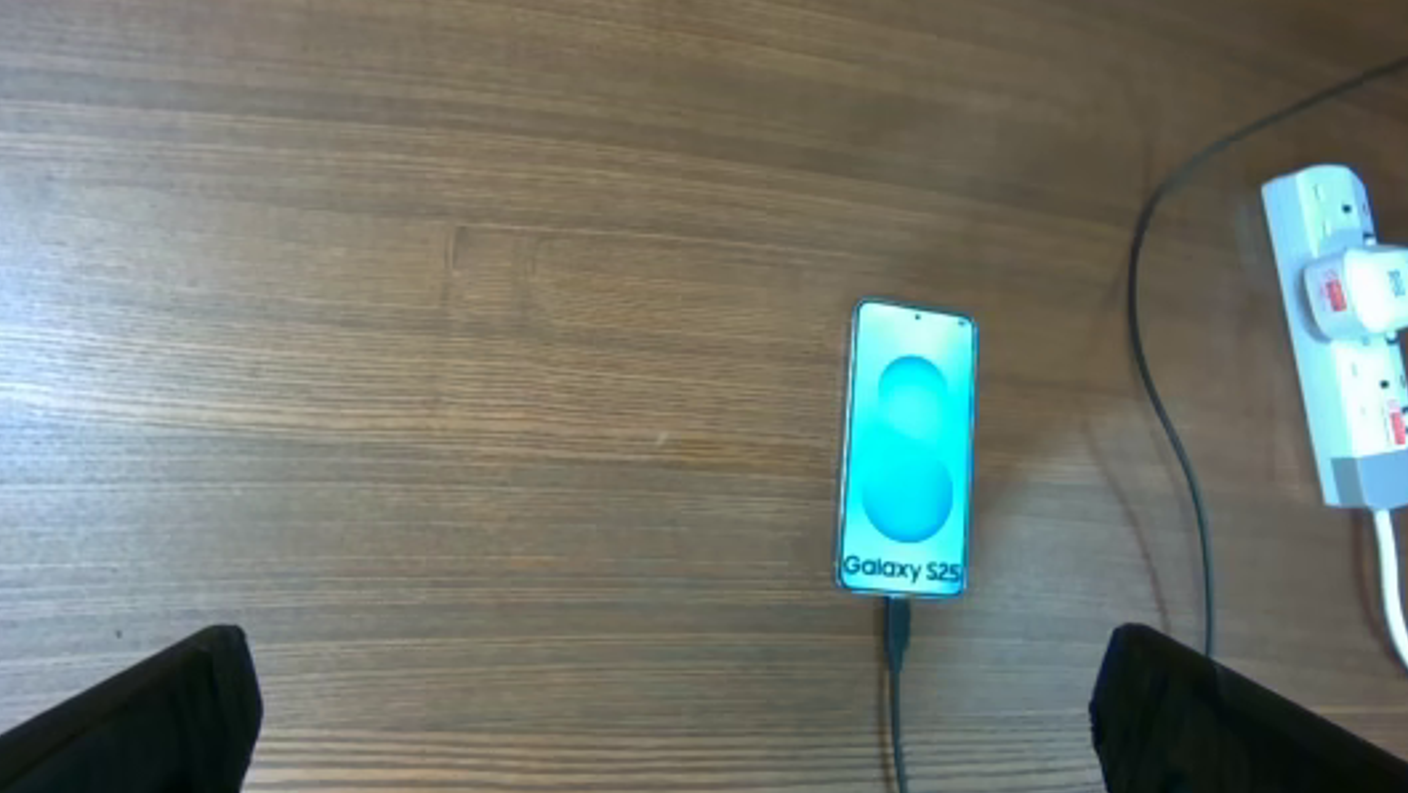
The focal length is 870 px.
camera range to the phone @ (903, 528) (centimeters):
43.0
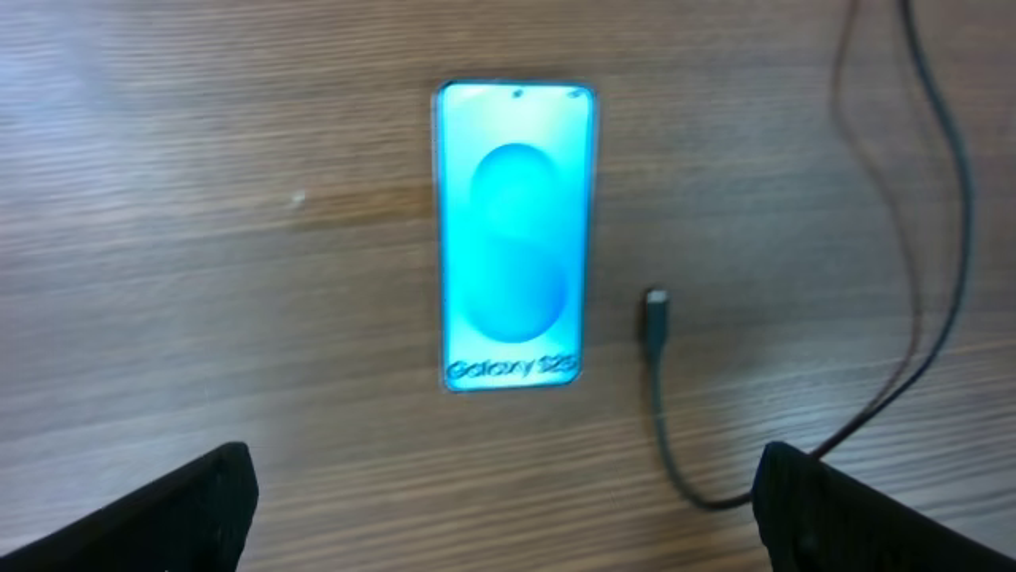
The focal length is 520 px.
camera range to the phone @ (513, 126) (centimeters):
22.8
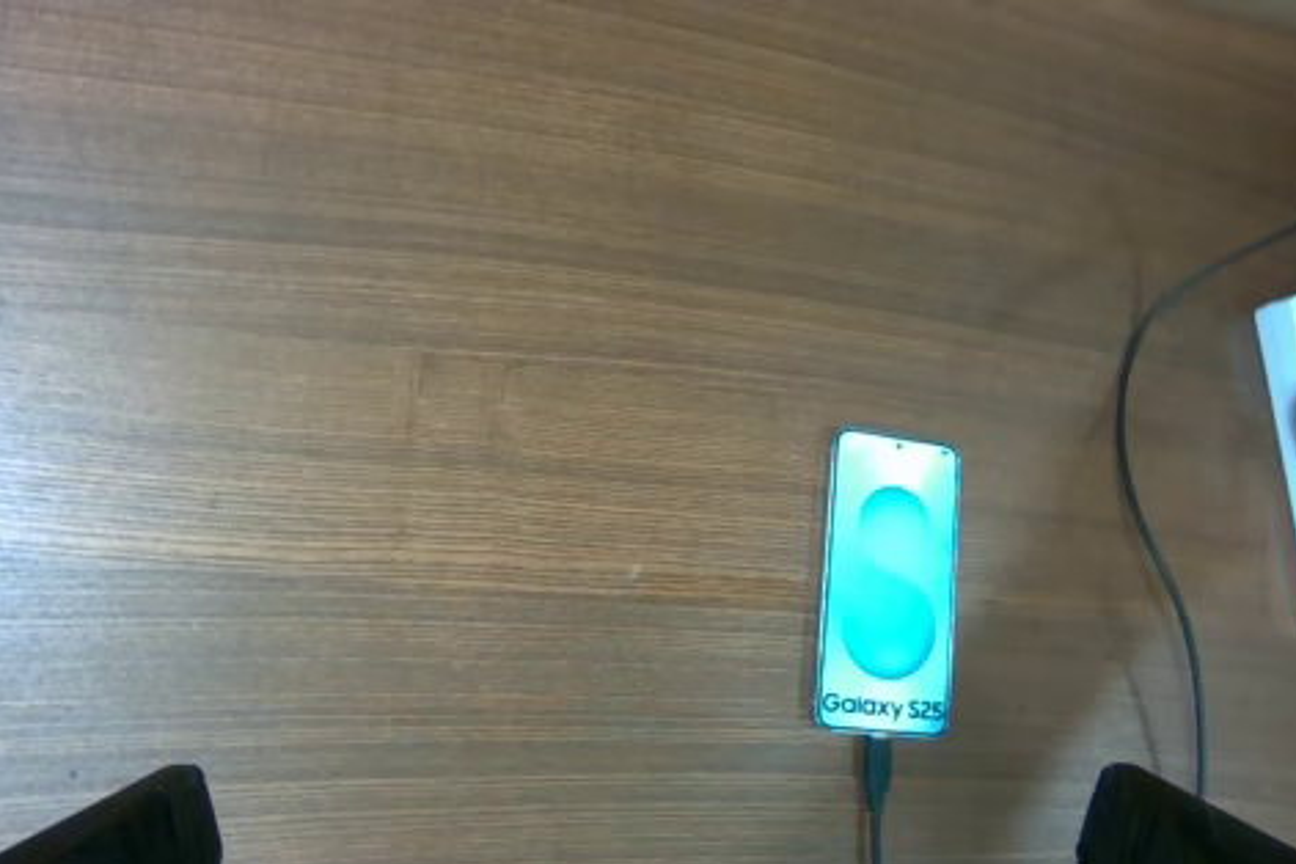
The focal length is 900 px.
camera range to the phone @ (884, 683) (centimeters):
42.8
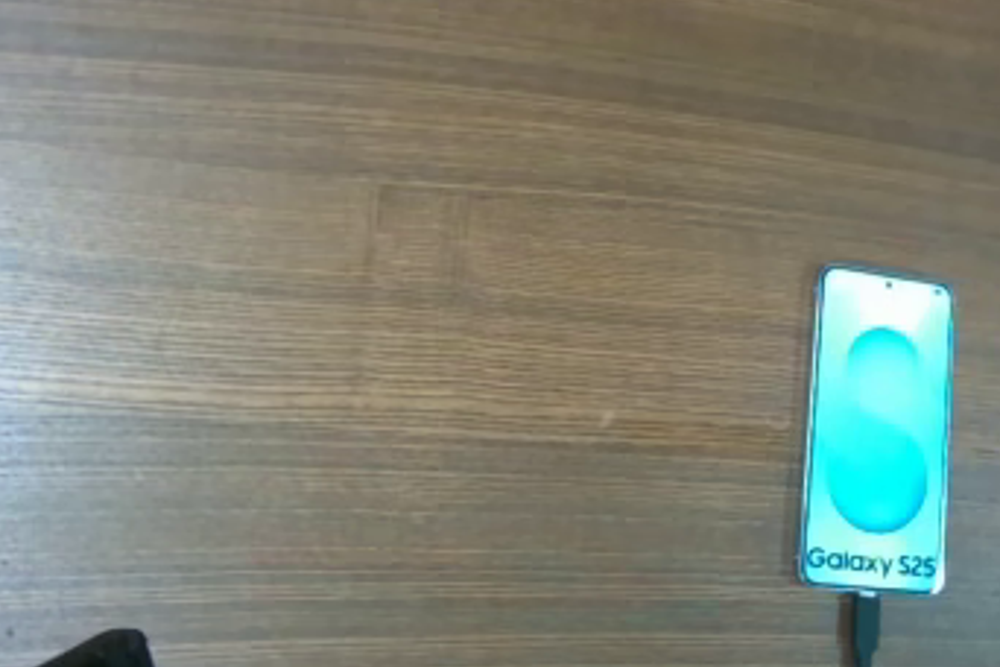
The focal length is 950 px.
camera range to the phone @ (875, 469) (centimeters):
43.2
